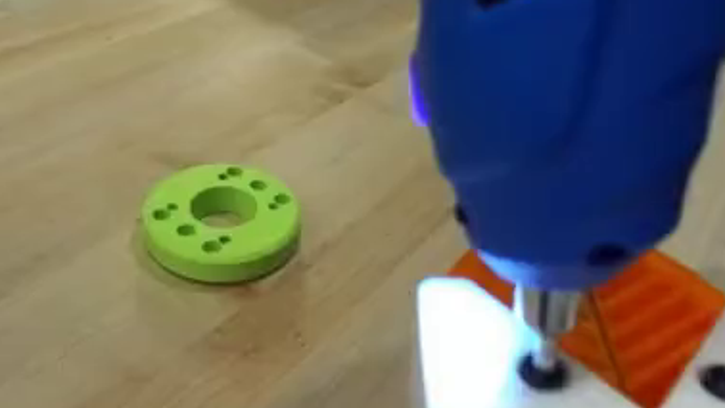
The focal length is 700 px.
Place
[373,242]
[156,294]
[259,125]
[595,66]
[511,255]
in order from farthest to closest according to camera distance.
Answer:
[259,125], [373,242], [156,294], [511,255], [595,66]

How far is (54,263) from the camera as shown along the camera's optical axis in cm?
38.1

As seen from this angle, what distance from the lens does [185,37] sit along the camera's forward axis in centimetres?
60.3

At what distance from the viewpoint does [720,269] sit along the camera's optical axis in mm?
450

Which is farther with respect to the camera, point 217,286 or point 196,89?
point 196,89

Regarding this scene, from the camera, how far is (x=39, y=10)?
60.4 centimetres

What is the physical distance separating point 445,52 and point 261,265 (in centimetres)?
27.9

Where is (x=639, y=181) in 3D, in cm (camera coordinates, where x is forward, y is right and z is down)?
(11.6, 4.7, -0.4)

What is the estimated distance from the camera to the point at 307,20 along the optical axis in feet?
2.179

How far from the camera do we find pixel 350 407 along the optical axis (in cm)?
33.2

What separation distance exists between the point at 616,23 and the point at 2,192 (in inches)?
15.89

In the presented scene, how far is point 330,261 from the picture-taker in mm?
409

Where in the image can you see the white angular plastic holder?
(549, 407)

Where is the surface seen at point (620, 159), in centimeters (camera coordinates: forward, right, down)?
(11.3, 4.2, -0.7)

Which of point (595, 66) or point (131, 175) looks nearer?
point (595, 66)

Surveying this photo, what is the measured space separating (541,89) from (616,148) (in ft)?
0.052

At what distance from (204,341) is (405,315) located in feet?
0.351

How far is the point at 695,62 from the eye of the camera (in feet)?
0.351
